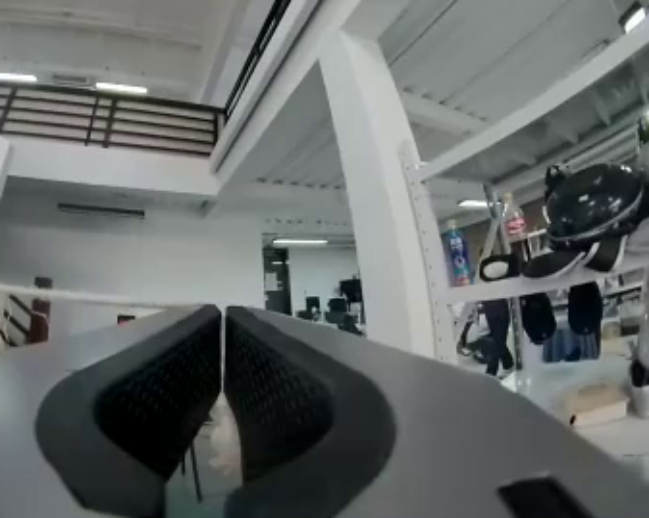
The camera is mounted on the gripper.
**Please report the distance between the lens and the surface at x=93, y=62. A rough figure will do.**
Approximately 3.8m.

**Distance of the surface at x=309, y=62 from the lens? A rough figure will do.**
Estimated at 1.4m.

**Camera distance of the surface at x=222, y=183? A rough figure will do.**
About 2.9m.

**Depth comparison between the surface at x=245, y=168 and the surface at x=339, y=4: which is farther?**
The farther one is the surface at x=245, y=168.

